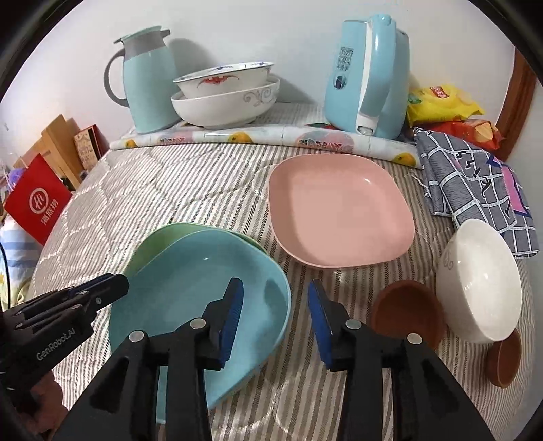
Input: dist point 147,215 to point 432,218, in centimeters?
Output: 36.7 cm.
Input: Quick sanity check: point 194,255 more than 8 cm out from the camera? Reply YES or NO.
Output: YES.
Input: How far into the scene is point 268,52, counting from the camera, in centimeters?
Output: 31.2 cm.
